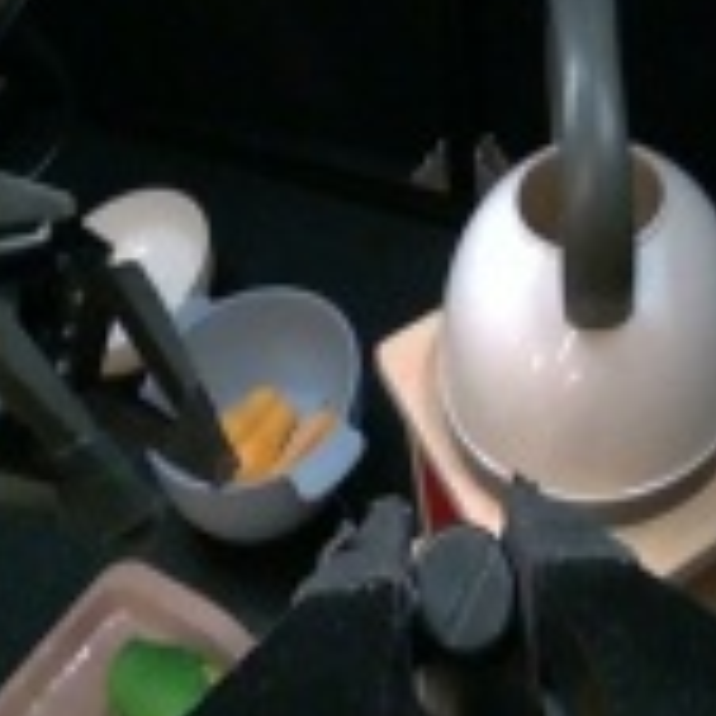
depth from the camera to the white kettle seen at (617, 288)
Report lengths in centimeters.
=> 32.1 centimeters.
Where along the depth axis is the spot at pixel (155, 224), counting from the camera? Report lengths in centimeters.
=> 69.4 centimeters.
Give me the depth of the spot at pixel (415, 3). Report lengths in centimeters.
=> 62.7 centimeters.
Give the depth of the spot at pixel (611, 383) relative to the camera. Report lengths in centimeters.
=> 33.8 centimeters.
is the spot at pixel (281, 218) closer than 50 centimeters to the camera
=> Nope.
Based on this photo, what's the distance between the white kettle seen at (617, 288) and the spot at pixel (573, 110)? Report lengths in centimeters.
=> 4.5 centimeters.
